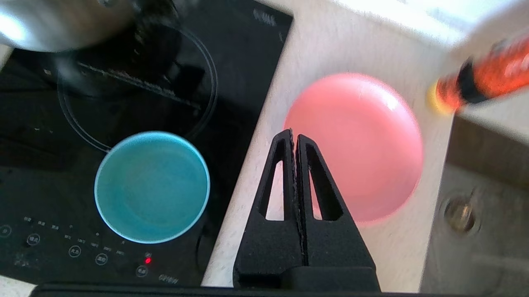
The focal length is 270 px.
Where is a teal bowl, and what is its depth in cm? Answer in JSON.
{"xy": [151, 186], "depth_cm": 32.2}
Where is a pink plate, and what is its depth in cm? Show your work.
Position in the image: (349, 112)
Endpoints: (319, 80), (408, 198)
Span in pixels = sqrt((408 - 319)^2 + (198 - 80)^2) = 148 px
Real span: about 20.0 cm
Distance = focal length * real span / span in pixels = 270 * 20.0 / 148 = 36.5 cm
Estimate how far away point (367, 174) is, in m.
0.377
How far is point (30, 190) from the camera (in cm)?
31.4
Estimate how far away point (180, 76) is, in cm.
36.2
